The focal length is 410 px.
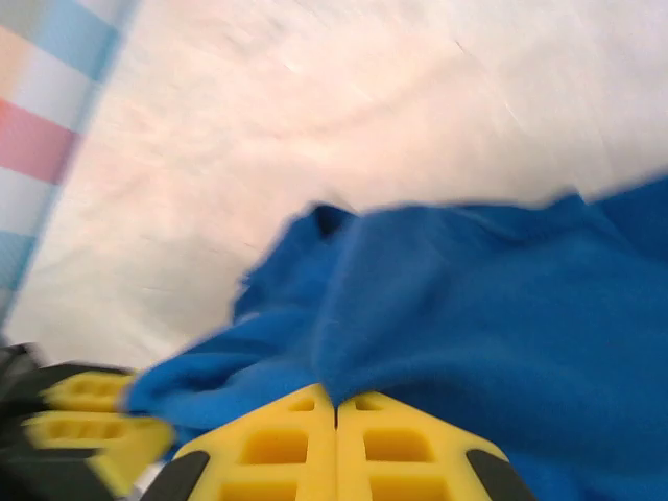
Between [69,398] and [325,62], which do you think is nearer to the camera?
[69,398]

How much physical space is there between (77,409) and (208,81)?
1.217 feet

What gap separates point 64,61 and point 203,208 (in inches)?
15.50

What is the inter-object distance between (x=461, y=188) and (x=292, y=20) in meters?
0.265

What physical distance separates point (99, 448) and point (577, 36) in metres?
0.371

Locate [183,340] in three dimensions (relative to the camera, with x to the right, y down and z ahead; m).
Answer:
(-0.138, 0.084, 0.388)

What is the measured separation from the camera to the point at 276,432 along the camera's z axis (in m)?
0.071

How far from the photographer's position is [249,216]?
1.251 feet

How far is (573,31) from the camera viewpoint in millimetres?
272

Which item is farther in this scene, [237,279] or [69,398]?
[237,279]

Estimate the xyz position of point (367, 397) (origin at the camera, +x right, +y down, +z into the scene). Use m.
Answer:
(0.008, 0.029, 0.082)

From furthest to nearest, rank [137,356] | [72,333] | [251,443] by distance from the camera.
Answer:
[72,333], [137,356], [251,443]

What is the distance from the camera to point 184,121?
0.468 meters

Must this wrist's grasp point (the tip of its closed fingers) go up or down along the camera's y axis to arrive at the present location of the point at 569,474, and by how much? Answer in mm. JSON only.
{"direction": "down", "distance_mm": 64}

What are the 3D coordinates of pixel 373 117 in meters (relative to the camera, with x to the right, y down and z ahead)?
(0.036, -0.111, 0.337)

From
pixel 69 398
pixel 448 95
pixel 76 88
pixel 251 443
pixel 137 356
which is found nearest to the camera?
pixel 251 443

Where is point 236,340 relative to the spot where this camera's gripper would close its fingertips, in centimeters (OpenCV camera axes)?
(-5.5, 1.7, 14.5)

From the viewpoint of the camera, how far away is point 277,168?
37.8 cm

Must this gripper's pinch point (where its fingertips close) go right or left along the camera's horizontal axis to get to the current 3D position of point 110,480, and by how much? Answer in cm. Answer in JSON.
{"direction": "left", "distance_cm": 10.6}

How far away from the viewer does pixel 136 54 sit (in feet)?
1.838

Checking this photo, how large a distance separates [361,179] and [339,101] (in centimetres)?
8.1

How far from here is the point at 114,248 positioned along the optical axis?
1.577 ft

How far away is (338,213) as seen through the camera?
32.1 cm

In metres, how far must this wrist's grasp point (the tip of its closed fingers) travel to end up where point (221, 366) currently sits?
0.136

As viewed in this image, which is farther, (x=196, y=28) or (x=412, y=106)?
(x=196, y=28)

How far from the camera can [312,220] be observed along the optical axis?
314 mm

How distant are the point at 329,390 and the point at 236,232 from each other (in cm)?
31.8
